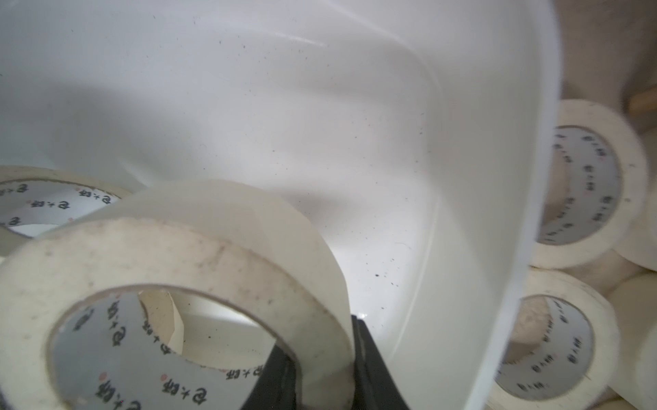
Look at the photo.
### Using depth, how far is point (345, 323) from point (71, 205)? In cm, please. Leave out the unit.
24.6

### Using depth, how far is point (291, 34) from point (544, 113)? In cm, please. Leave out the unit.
18.3

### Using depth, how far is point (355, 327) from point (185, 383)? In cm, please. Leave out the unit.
8.1

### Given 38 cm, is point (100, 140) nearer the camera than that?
yes

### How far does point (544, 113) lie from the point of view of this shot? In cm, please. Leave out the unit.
11.3

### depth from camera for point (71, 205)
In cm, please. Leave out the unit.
18.7

